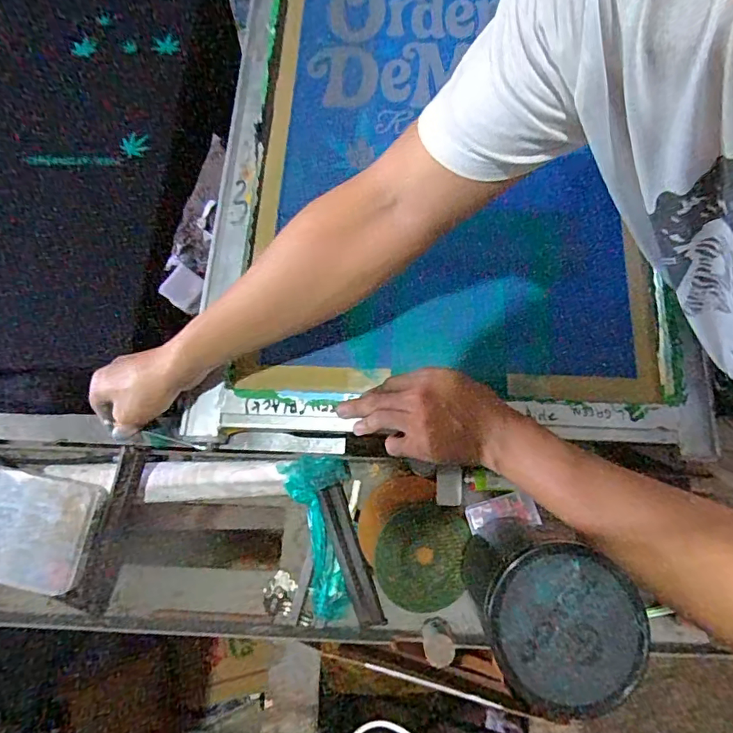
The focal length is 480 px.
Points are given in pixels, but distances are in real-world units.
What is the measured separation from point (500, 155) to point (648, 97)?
0.088 meters

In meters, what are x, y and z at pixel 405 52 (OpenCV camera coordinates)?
(0.057, -0.431, 0.644)

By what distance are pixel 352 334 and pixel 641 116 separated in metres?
0.354

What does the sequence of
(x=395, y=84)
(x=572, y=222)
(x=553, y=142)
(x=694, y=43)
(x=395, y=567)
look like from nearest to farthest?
1. (x=694, y=43)
2. (x=553, y=142)
3. (x=395, y=567)
4. (x=572, y=222)
5. (x=395, y=84)

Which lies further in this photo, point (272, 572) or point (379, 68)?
point (379, 68)

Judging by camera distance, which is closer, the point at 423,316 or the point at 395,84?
the point at 423,316

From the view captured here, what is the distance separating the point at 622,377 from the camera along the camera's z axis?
19.59 inches

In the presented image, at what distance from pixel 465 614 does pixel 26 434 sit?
0.505 metres

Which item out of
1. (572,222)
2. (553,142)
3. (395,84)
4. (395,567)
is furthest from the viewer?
(395,84)

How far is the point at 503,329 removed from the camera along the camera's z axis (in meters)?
0.546

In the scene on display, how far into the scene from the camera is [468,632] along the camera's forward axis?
45.2 cm

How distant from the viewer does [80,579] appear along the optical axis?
48.8 centimetres

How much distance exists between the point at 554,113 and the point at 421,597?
0.418 meters

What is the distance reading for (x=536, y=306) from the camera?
21.39 inches

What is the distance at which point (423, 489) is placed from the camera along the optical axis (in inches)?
19.00

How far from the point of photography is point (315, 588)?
46.6cm

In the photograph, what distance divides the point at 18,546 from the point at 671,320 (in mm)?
700

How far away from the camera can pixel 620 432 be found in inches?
18.10

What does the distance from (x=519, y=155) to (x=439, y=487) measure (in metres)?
0.296

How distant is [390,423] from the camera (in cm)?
43.8

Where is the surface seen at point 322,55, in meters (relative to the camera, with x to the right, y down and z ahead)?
(-0.056, -0.419, 0.641)

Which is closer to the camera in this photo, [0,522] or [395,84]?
[0,522]

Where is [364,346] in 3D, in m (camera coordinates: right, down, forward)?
(0.001, -0.022, 0.540)
